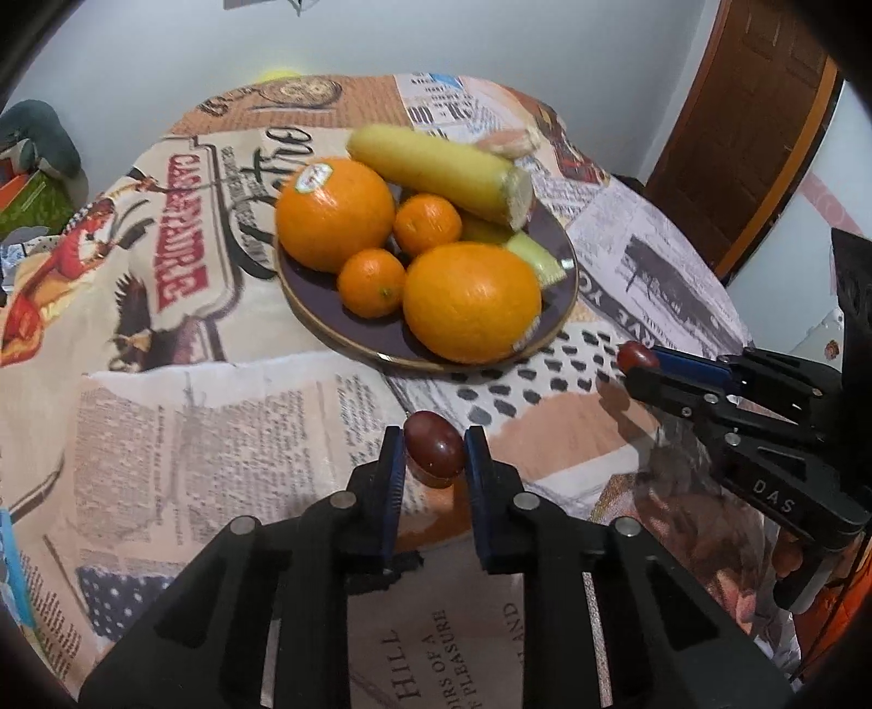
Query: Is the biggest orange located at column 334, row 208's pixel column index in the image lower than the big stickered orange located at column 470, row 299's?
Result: Yes
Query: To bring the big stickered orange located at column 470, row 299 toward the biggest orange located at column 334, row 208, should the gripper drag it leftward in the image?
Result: Yes
